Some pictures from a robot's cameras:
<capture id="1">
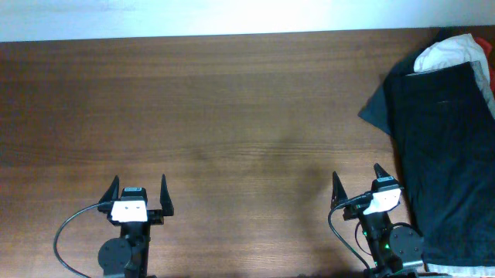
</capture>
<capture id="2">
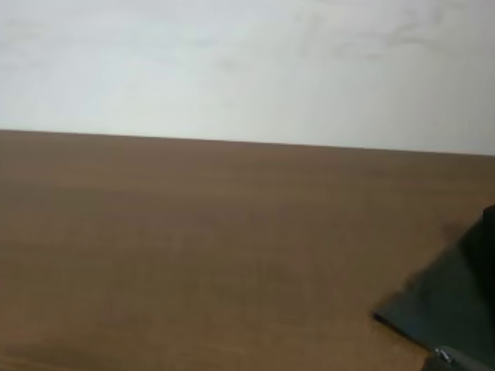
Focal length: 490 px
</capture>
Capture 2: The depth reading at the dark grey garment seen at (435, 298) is 37.8 centimeters.
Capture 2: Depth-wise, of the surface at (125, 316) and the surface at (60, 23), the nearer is the surface at (125, 316).
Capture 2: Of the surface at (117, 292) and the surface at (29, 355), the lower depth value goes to the surface at (29, 355).
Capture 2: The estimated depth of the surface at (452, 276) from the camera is 40.3 centimeters.
